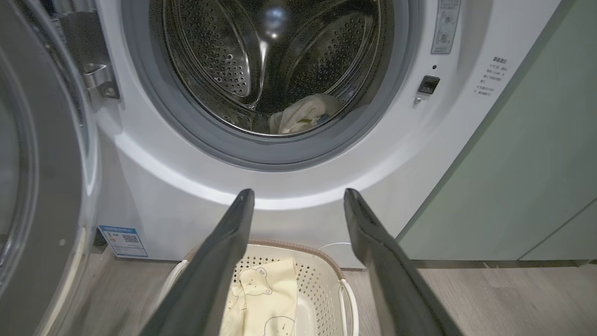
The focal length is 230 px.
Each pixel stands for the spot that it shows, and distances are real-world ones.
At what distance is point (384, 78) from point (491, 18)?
0.123 meters

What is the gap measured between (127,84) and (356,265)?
577mm

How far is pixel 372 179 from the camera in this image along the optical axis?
38.5 centimetres

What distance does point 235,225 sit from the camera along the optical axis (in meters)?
0.082

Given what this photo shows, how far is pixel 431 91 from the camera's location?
0.302m

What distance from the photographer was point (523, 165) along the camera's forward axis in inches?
14.94

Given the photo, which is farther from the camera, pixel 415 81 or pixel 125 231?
pixel 125 231

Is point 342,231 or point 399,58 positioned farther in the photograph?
point 342,231

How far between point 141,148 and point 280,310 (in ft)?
1.240

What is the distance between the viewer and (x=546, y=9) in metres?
0.225

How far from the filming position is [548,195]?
1.454ft

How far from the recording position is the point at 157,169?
35.6cm

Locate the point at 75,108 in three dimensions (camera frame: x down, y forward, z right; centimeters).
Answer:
(-3.8, 14.3, -14.4)

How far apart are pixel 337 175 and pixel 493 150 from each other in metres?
0.247

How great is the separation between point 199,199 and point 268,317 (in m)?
0.255

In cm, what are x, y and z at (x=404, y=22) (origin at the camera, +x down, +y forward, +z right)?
(-16.1, 24.7, 11.7)

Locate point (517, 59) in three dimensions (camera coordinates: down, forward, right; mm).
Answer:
(-130, 261, 262)

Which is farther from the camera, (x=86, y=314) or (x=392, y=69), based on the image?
(x=86, y=314)

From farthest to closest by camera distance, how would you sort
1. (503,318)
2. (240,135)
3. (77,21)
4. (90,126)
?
1. (503,318)
2. (240,135)
3. (77,21)
4. (90,126)

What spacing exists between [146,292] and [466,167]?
674 millimetres

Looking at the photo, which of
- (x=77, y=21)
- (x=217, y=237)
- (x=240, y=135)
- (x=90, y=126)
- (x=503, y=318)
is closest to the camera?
(x=217, y=237)

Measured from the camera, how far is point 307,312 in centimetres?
46.8

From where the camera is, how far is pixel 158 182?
365mm
